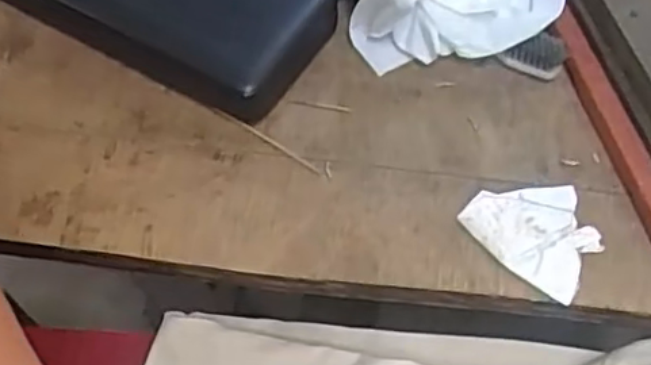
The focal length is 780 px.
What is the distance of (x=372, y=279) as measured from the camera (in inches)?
12.00

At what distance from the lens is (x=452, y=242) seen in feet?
1.02

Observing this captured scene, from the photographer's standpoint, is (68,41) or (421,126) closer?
(421,126)

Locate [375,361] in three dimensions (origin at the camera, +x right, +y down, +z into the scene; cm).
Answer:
(2.0, 7.2, 31.2)

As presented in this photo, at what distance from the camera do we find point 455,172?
32.7 centimetres

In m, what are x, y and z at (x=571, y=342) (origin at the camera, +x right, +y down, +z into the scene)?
(0.103, 0.067, 0.321)

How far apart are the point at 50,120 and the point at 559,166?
219 millimetres

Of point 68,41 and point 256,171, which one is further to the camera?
point 68,41

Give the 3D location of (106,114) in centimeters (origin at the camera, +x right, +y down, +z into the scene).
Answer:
(-9.5, -3.0, 34.8)

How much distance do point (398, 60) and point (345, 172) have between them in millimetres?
65

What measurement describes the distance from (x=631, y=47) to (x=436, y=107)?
0.277 ft

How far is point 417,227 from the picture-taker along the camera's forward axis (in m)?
0.32

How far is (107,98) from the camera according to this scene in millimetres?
355

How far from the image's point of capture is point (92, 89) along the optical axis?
0.36 meters

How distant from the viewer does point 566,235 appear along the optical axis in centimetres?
30.2

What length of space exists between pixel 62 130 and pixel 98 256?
0.203ft

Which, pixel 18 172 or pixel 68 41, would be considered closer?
pixel 18 172

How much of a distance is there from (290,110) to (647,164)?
0.15m

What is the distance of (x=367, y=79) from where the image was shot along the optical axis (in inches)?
14.02

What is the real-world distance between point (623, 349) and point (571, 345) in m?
0.02

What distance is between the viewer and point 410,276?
303mm
